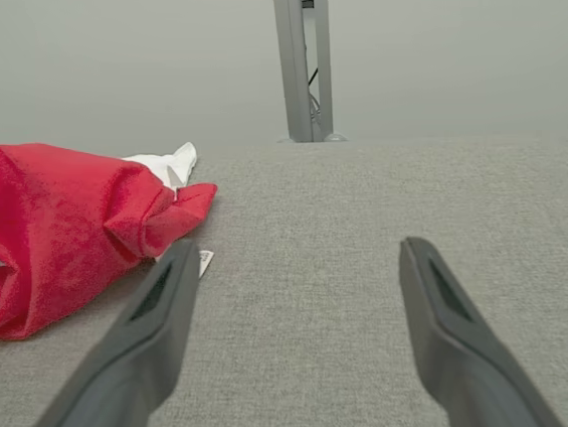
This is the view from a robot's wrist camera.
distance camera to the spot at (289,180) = 0.351 m.
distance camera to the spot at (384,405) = 0.194 m.
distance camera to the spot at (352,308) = 0.236 m.
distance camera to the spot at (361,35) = 0.630 m.
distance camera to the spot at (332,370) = 0.208 m.
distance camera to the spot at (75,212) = 0.221 m.
